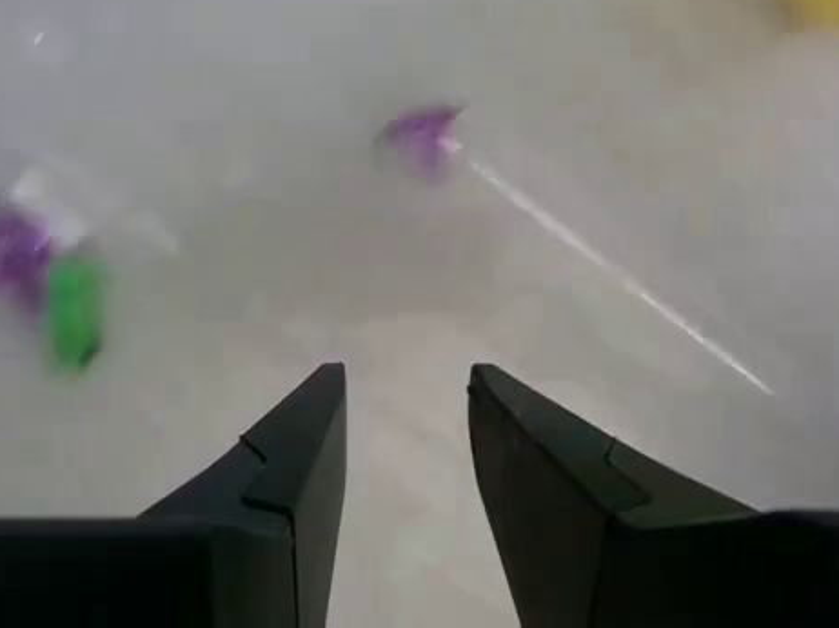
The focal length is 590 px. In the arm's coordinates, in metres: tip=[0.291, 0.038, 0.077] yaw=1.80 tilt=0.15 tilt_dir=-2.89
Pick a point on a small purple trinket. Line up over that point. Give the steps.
Small purple trinket: at (414, 131)
Spot straight below the gripper: (400, 300)
Offset right in the image ≈ 0.004 m
Offset up in the image ≈ 0.052 m
Image right, in the arm's axes = (cos(yaw), sin(yaw)) = (cos(1.80), sin(1.80)) = (-0.227, 0.974)
Image up, in the arm's axes = (-sin(yaw), cos(yaw)) = (-0.974, -0.227)
Move = offset right × image right + offset up × image up = 0.004 × (-0.227, 0.974) + 0.052 × (-0.974, -0.227) = (-0.052, -0.008) m
Target = tip + move = (0.291, 0.038) + (-0.052, -0.008) = (0.239, 0.030) m
Length of the move = √((-0.052)² + (-0.008)²) = 0.053 m
Lined up already (within 0.02 m)? 0.053 ≥ 0.02, so no
